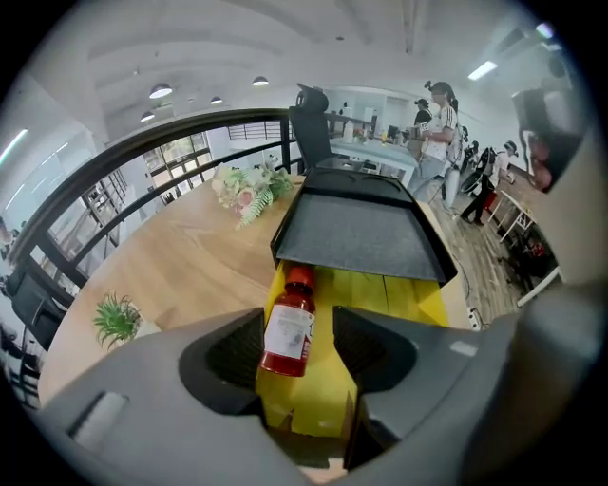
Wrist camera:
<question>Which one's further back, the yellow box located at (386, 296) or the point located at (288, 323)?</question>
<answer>That's the yellow box.</answer>
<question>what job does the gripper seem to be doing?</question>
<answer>It seems to be picking up a bottle from a box or placing it inside.</answer>
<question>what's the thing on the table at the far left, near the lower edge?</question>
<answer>It's a small green potted plant.</answer>
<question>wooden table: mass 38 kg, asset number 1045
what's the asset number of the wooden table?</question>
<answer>The wooden table's asset number is 1045.</answer>
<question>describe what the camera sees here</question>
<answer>A gripper is over a red bottle with a white label in a yellow-lined black box on a round wooden table, with plants nearby and people working in a bright office behind.</answer>
